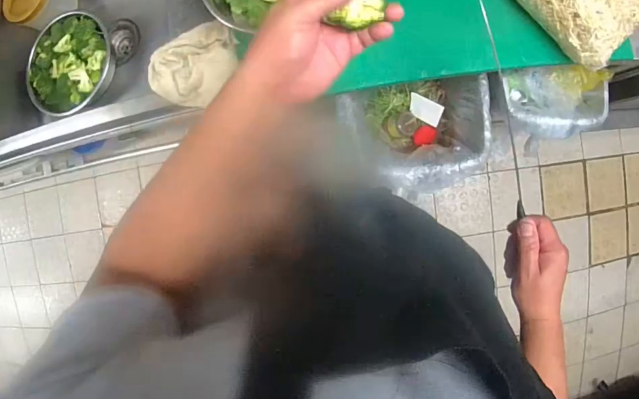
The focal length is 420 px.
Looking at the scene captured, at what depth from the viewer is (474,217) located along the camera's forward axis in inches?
52.17

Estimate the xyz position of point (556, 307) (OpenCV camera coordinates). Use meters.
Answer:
(0.271, 0.120, 0.407)

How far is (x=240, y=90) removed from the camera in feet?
1.089

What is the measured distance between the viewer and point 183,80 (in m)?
0.508

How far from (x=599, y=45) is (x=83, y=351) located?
598mm

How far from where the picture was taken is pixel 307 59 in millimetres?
324

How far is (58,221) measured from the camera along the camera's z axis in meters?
1.480

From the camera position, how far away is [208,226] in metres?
0.326

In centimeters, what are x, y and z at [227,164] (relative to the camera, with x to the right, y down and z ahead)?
(-7.4, -2.9, 33.2)

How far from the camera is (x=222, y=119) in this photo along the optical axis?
335 mm

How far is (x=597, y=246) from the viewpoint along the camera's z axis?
4.292 ft

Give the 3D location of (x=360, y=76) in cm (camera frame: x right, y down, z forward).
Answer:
(5.3, -15.6, 51.4)

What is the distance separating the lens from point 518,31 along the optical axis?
0.486 m
